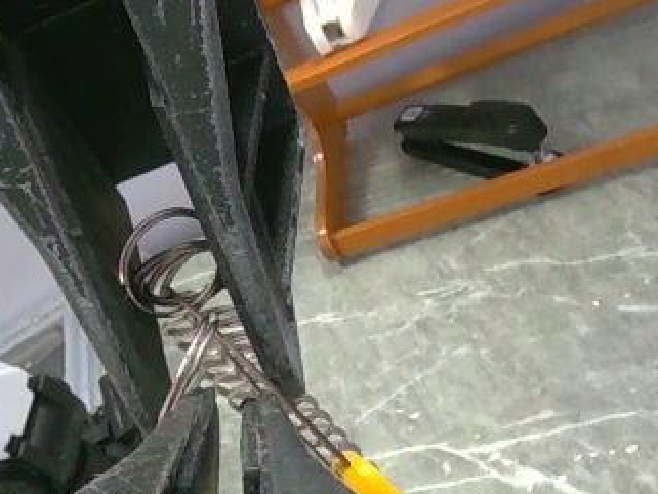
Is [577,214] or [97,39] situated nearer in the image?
[97,39]

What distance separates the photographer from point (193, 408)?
0.421 feet

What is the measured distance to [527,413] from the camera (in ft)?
1.751

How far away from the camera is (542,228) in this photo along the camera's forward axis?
2.037ft

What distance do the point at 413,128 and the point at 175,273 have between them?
543mm

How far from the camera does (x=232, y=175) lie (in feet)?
0.495

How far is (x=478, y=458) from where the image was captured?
1.741ft

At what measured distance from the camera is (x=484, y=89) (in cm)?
74.3

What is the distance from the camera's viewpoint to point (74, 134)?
183 mm

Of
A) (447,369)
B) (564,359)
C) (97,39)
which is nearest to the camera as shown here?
(97,39)

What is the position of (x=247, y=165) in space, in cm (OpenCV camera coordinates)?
(-1.7, -1.6, 16.2)

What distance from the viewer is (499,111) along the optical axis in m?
0.624

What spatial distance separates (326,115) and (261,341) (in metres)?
0.632

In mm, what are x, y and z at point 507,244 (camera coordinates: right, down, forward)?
(135, -1, 629)

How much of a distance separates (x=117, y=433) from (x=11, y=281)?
0.281 m

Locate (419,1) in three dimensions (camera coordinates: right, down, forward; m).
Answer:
(0.064, -0.176, 0.601)

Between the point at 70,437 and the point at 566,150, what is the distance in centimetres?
43.9

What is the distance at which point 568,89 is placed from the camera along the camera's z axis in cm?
69.6

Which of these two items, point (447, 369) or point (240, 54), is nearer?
point (240, 54)

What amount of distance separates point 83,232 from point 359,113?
65.8 cm

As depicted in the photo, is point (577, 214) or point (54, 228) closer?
point (54, 228)

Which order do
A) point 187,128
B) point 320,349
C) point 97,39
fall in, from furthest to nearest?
point 320,349, point 97,39, point 187,128

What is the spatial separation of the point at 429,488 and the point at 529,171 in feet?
0.816
